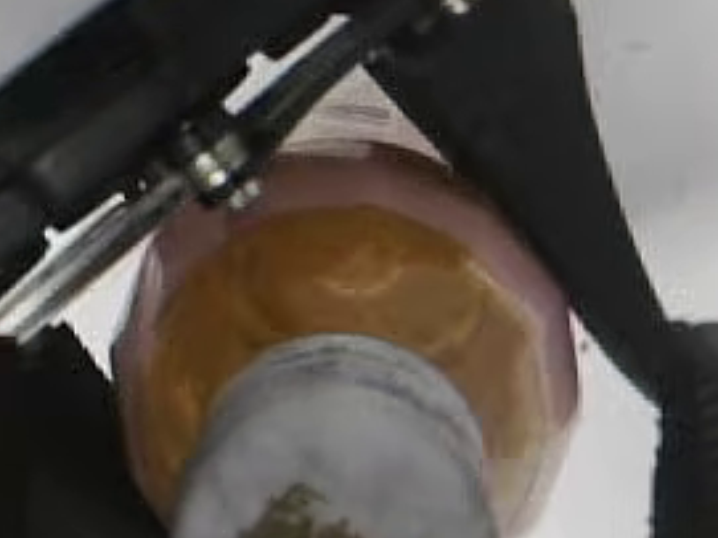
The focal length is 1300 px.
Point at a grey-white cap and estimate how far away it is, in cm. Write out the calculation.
Pixel: (335, 528)
Edges: (176, 522), (494, 522)
Span in pixels = 494 - 176 = 318 px
True span ~ 2.8 cm
Depth = focal length * true span / span in pixels = 1300 * 2.8 / 318 = 11.4 cm
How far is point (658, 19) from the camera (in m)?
0.33
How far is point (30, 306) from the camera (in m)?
0.17
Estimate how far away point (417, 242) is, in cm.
15.5
